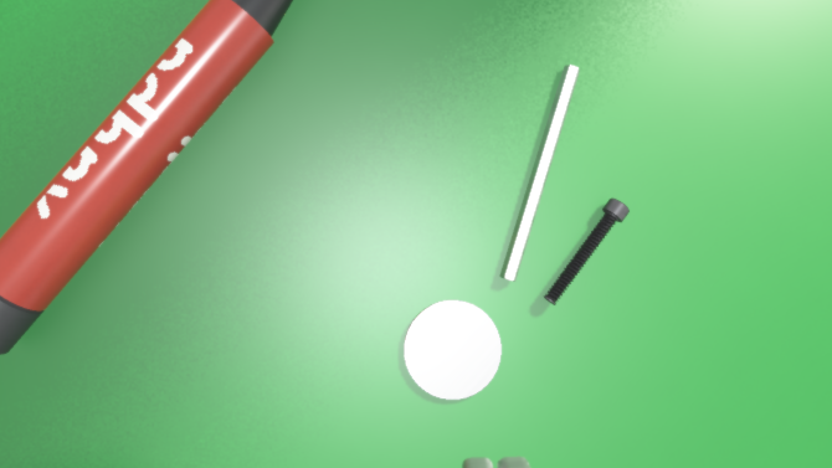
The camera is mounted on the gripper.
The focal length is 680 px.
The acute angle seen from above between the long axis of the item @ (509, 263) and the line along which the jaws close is 71 deg.
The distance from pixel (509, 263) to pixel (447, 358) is 3 centimetres.
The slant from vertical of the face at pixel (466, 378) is 90 deg.
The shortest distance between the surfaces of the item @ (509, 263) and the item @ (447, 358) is 1 centimetre.
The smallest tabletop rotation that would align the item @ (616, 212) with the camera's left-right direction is 52 deg.
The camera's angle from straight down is 4 deg.
